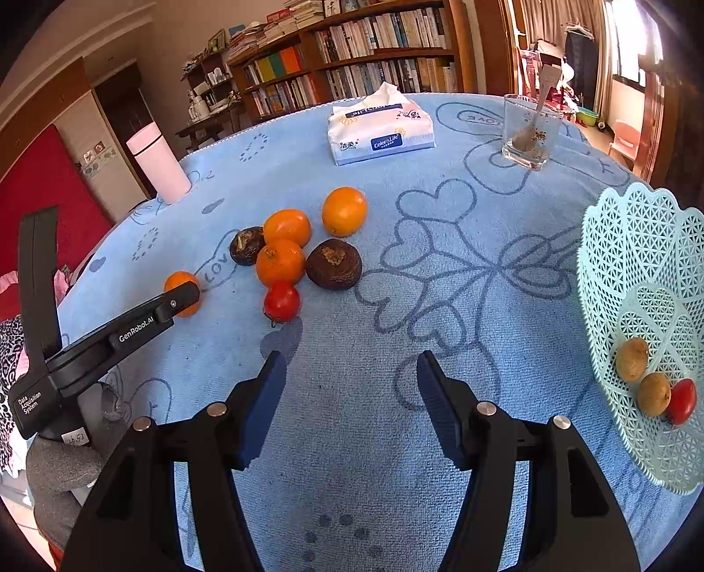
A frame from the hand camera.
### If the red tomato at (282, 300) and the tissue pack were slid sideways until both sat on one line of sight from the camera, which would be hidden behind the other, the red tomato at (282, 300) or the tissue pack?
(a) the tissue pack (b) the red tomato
a

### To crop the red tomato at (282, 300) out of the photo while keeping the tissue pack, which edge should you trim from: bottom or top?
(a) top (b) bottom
b

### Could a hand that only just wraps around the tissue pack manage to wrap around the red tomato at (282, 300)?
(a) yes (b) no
a

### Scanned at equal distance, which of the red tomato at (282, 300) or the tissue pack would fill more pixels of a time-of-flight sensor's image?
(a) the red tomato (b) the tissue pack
b

